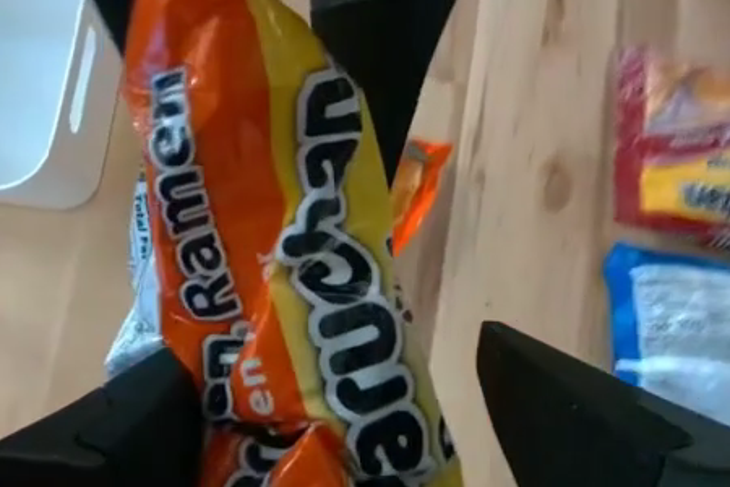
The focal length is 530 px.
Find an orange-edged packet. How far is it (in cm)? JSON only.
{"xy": [331, 466], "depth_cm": 7.3}
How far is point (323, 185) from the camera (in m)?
0.078
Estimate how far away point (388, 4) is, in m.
0.088
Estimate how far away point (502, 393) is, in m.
0.095
